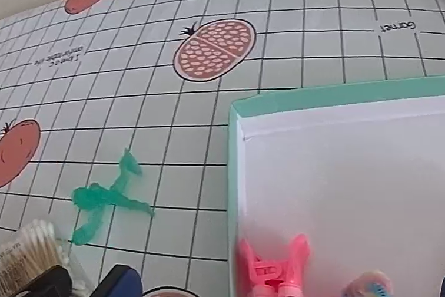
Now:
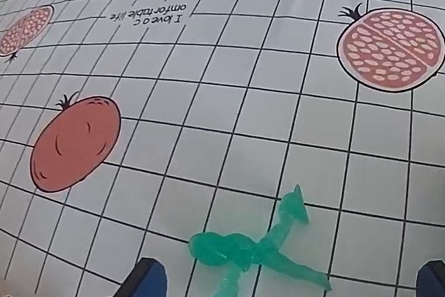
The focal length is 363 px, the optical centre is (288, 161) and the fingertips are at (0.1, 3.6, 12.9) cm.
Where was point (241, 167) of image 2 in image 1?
[106, 148]
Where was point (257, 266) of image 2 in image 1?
[111, 206]
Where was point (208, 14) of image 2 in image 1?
[96, 50]
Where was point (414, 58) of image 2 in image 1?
[227, 53]
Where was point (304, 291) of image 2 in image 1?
[139, 219]
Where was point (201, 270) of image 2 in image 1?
[82, 215]
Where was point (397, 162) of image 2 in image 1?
[203, 127]
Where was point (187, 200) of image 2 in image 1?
[76, 174]
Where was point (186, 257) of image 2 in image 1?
[74, 208]
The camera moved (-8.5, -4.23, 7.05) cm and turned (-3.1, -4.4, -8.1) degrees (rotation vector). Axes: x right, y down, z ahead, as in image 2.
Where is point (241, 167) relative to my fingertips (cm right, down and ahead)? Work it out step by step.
In image 1: (106, 148)
Lens distortion: too large to triangulate
Depth by eye ≈ 17.3 cm
Right of the camera = (x - centre x) × depth / focal length = (241 - 288) × 17.3 / 363 = -2.2 cm
Down from the camera = (y - centre y) × depth / focal length = (167 - 161) × 17.3 / 363 = 0.3 cm
Offset = (right, down, depth) - fingertips = (-2.2, 0.3, 17.3) - (0.1, 3.6, 12.9) = (-2.3, -3.3, 4.4) cm
Would the fingertips close on that exact spot? no
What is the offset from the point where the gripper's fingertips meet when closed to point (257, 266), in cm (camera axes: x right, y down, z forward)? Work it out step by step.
In image 1: (111, 206)
Lens distortion: too large to triangulate
Depth by eye ≈ 15.1 cm
Right of the camera = (x - centre x) × depth / focal length = (257 - 288) × 15.1 / 363 = -1.3 cm
Down from the camera = (y - centre y) × depth / focal length = (266 - 161) × 15.1 / 363 = 4.4 cm
Offset = (right, down, depth) - fingertips = (-1.3, 4.4, 15.1) - (0.1, 3.6, 12.9) = (-1.4, 0.8, 2.2) cm
Would the fingertips close on that exact spot? no
